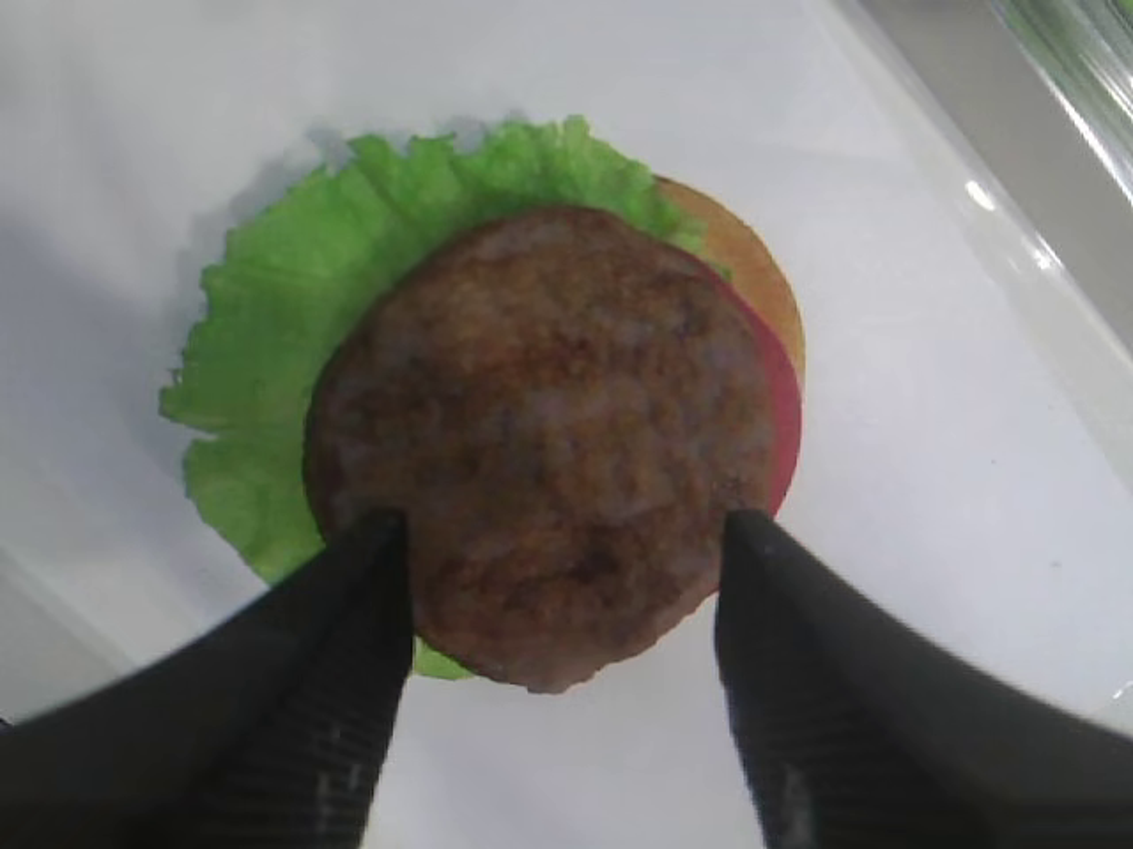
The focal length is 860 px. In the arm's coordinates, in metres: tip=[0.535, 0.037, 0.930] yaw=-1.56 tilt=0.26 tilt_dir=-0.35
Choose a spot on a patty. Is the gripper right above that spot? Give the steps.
Patty: pixel (553, 393)
Spot straight below the gripper: (546, 502)
Error right in the picture: about 0.001 m
Error up in the picture: about 0.021 m
Picture right, in the arm's axes = (cos(yaw), sin(yaw)) = (cos(-1.56), sin(-1.56)) = (0.011, -1.000)
Picture up, in the arm's axes = (-sin(yaw), cos(yaw)) = (1.000, 0.011)
Move = error right * picture right + error up * picture up = 0.001 * (0.011, -1.000) + 0.021 * (1.000, 0.011) = (0.021, -0.001) m
Target = tip + move = (0.535, 0.037) + (0.021, -0.001) = (0.556, 0.036) m
Length of the move = sqrt(0.021^2 + (-0.001)^2) = 0.021 m
Lined up (within 0.02 m)? 0.021 >= 0.02, so no
